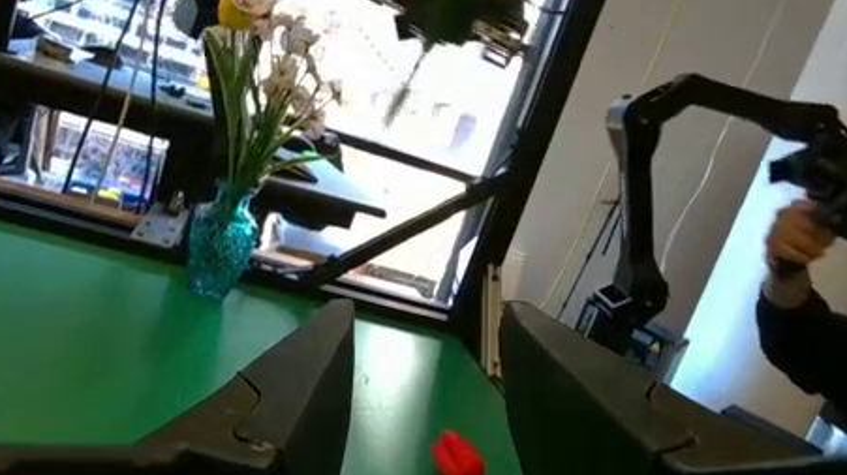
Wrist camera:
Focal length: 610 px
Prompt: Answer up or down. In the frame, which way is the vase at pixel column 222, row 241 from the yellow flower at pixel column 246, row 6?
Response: down

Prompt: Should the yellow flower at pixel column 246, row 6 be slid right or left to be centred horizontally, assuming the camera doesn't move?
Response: right

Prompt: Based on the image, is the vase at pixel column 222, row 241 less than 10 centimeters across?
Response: yes

